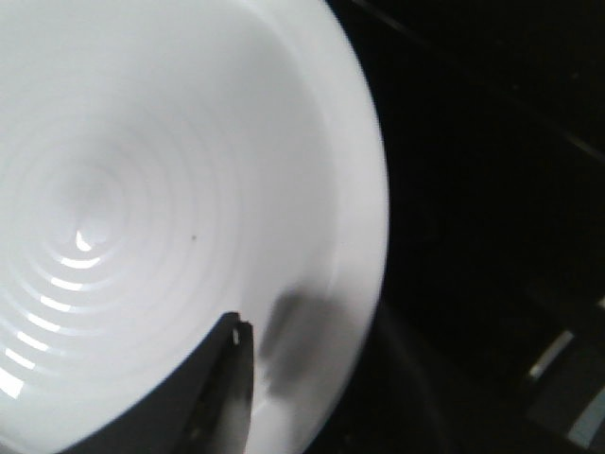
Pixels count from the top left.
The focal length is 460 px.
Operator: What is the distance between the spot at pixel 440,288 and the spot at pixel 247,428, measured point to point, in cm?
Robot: Approximately 6.4 centimetres.
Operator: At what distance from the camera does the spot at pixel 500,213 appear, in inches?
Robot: Maybe 5.2 inches.
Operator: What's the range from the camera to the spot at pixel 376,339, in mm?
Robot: Around 99 millimetres.
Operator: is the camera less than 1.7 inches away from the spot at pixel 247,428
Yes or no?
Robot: No
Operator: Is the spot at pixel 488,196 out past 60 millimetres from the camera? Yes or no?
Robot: Yes
